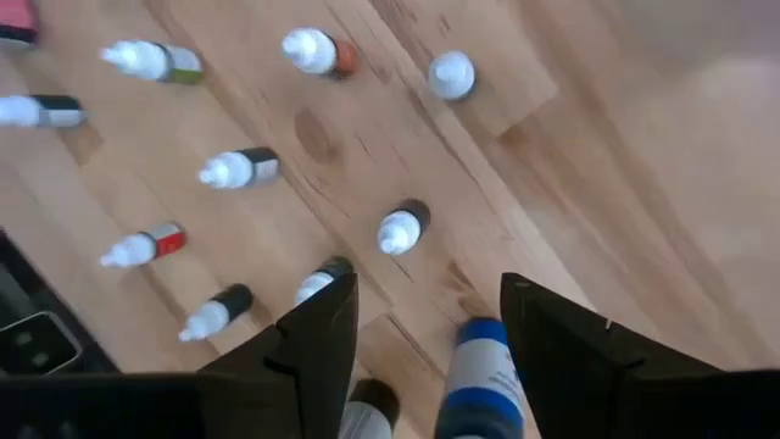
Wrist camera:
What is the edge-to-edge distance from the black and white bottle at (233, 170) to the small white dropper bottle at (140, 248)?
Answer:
Roughly 7.6cm
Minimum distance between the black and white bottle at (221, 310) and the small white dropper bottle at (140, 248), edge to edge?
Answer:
Roughly 3.9cm
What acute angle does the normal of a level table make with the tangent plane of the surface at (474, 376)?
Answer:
Roughly 2 deg
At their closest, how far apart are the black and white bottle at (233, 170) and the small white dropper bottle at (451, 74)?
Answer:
Roughly 9.8cm
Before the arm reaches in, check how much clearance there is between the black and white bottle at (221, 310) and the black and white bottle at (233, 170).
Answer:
Roughly 7.5cm
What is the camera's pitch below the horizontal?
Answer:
Roughly 68 deg
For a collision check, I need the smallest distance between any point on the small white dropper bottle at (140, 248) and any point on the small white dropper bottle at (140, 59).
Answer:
Roughly 8.7cm
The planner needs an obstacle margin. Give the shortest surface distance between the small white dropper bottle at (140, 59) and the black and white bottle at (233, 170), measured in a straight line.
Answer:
Roughly 4.8cm
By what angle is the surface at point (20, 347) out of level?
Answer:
Roughly 79 deg
